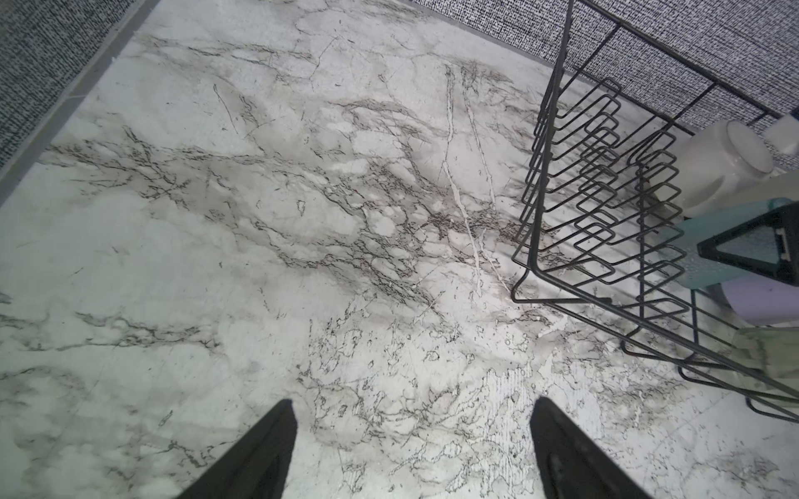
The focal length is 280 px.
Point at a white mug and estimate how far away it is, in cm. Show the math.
Position in the image: (722, 161)
Endpoints: (695, 135), (731, 194)
Size in pixels = √((731 − 695)² + (194 − 135)²) = 69 px
Physical size ≈ 7.6 cm
Depth = focal length × physical size / size in pixels = 280 × 7.6 / 69 = 30.8 cm
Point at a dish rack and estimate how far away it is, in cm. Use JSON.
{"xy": [595, 213], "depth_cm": 37.6}
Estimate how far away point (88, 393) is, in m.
0.20
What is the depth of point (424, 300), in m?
0.28
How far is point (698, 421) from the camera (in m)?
0.32
